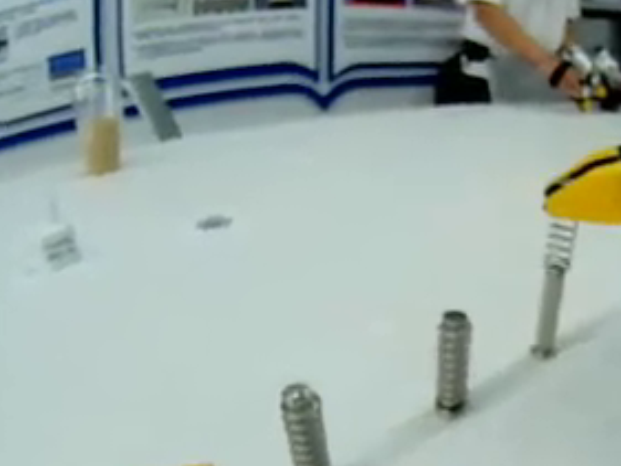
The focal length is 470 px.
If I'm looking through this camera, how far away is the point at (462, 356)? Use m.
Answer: It's 0.205 m away.
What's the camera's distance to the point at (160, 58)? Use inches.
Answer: Its depth is about 77.2 in.
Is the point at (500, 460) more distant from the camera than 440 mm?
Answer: no
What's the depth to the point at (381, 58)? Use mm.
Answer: Estimated at 2374 mm.
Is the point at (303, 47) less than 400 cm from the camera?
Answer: yes
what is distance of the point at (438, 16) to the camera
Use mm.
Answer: 2396 mm or so.
